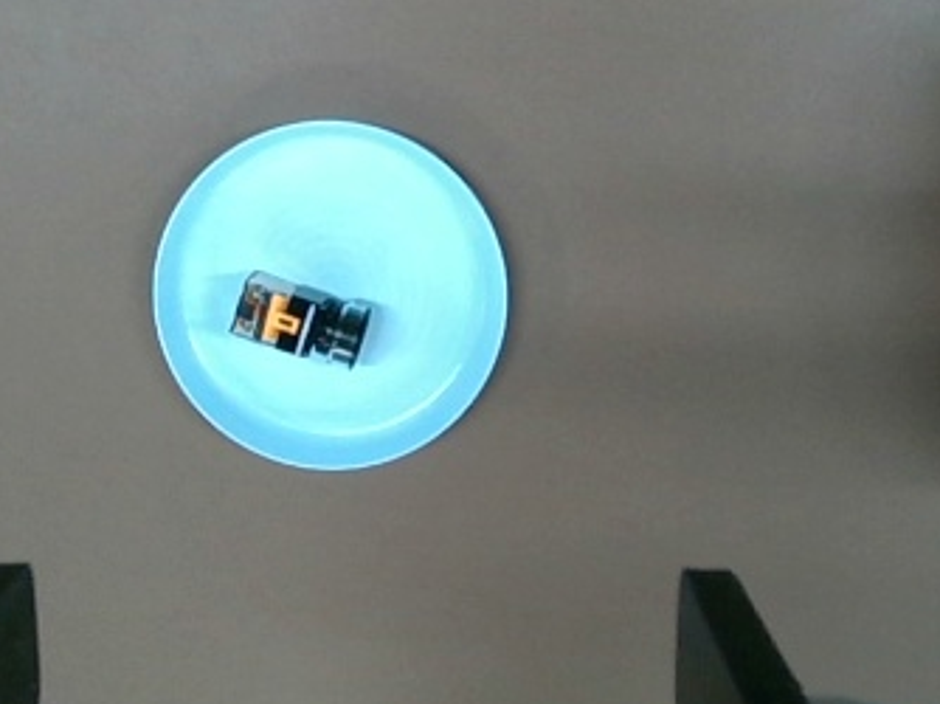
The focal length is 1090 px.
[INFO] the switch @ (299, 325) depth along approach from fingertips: 15.2 inches
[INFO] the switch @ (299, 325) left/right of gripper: left
